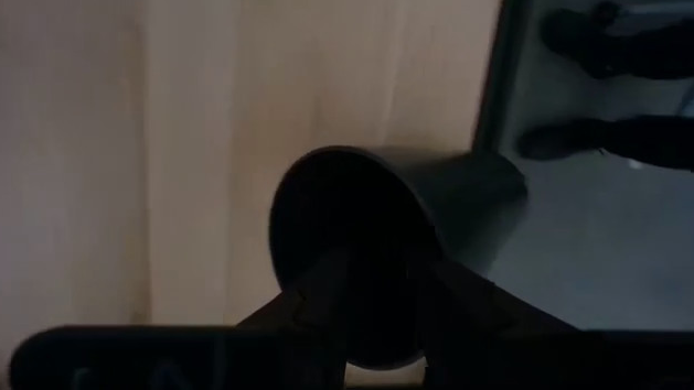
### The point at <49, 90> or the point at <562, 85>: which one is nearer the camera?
the point at <49, 90>

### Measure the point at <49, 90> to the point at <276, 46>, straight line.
about 4.9 inches

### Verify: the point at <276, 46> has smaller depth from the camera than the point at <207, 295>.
yes

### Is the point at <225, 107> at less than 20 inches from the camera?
yes

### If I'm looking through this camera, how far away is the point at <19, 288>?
about 8.5 inches

